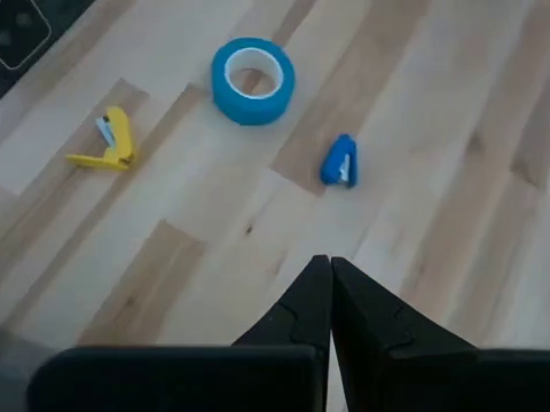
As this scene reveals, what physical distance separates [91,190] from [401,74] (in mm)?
268

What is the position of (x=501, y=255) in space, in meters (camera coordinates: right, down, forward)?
(0.187, 0.041, 0.297)

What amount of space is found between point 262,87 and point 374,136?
0.099 m

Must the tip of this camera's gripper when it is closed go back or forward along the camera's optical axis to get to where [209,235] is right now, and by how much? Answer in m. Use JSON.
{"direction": "forward", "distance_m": 0.163}

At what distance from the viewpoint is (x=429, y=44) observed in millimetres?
336

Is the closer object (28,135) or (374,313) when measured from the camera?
(374,313)

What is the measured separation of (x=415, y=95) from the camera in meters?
0.322

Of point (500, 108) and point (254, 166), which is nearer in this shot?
point (254, 166)

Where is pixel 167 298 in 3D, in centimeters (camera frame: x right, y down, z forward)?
(-7.2, 6.3, 25.8)

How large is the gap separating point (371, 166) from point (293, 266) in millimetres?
103

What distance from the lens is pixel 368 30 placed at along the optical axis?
0.330 metres

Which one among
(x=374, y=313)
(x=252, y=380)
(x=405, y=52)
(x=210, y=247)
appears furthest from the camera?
(x=405, y=52)

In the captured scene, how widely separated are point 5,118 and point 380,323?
0.304 meters

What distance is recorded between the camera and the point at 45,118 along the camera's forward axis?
275 millimetres

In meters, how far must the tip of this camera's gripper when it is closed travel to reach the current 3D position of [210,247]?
0.173

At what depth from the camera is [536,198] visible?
1.031ft

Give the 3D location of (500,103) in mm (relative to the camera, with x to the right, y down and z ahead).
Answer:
(207, -94, 332)

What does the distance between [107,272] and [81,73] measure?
0.150 m

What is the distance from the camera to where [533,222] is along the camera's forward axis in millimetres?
308

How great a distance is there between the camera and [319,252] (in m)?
0.279

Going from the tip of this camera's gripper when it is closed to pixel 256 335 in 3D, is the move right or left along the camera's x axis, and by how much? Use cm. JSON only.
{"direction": "left", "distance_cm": 2.0}

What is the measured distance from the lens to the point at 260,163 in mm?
289

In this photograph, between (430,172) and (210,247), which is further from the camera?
(430,172)

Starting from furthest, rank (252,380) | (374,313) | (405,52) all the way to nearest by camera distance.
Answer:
(405,52) > (374,313) > (252,380)

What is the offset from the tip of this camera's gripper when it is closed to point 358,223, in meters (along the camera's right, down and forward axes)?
(0.048, -0.005, 0.179)

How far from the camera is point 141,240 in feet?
0.867

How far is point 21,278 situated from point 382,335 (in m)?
0.263
